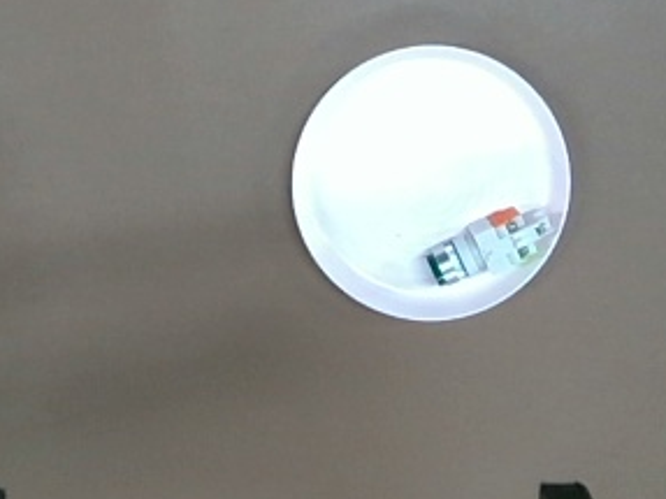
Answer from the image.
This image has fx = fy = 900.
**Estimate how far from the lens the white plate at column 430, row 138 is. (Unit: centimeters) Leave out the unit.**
60.8

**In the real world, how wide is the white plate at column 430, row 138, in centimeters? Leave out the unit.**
18.5

